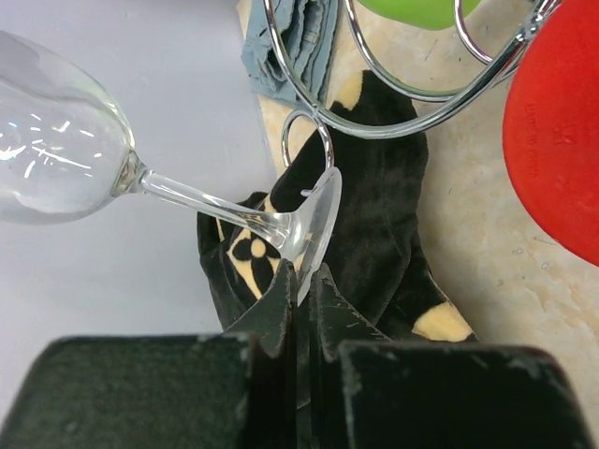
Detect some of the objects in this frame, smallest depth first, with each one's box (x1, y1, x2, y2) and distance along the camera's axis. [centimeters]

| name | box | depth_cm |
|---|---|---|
| red plastic bowl | [503, 0, 599, 266] | 9.4 |
| metal wire rack | [263, 0, 562, 167] | 11.0 |
| black patterned cloth | [197, 71, 476, 416] | 32.7 |
| blue gray cloth | [241, 0, 339, 108] | 51.8 |

